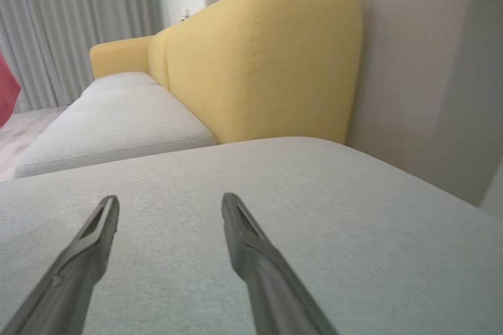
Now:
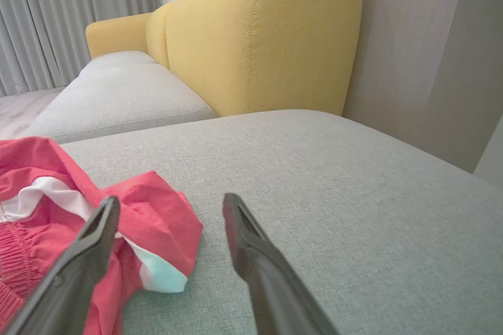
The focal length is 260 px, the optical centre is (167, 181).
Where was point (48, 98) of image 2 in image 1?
[51, 117]
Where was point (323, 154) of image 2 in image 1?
[328, 191]
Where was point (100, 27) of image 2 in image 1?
[103, 49]
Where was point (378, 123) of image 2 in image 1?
[383, 149]
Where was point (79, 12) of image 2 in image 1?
[83, 34]
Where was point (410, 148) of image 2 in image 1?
[419, 184]
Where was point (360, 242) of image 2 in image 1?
[373, 304]
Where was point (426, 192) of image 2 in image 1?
[442, 239]
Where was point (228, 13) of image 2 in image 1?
[227, 40]
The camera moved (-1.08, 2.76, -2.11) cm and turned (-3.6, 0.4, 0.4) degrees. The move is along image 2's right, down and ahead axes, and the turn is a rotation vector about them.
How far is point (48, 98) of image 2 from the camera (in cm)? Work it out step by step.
Match in image 1: (51, 117)
Lens distortion: small
Corrected for the turn = (51, 117) rotated by (3.6, -0.4, -0.4) degrees = (46, 100)
Shift in x = 46 - 48 = -2 px, too small to triangulate
Depth: about 292.9 cm
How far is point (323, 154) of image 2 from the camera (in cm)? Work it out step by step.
Match in image 1: (328, 191)
Lens distortion: small
Corrected for the turn = (328, 191) rotated by (3.6, -0.4, -0.4) degrees = (325, 174)
Shift in y = 174 - 154 = 20 px
Pixels from centre = 174 - 181 = -7 px
Depth = (focal length * move down - pixels from centre * move ahead) / shift = (260 * 2.76 - (-7) * (-2.11)) / 20 = (717.6 - 14.77) / 20 = 702.83 / 20 = 35.1 cm
